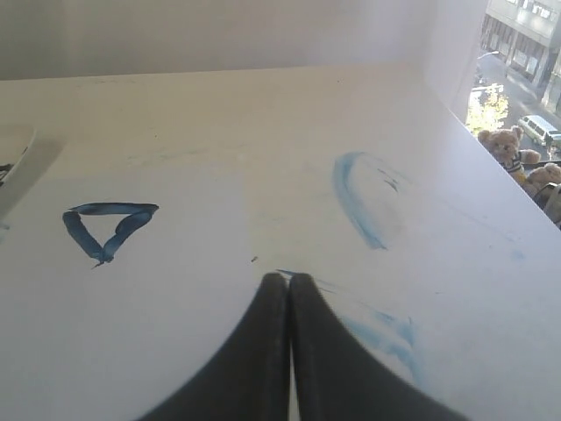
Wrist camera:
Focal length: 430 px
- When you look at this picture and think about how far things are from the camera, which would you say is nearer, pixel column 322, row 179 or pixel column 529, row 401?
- Pixel column 529, row 401.
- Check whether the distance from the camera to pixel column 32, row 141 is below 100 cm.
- Yes.
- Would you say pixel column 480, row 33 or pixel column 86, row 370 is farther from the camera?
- Pixel column 480, row 33.
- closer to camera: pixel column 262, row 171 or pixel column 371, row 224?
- Pixel column 371, row 224.
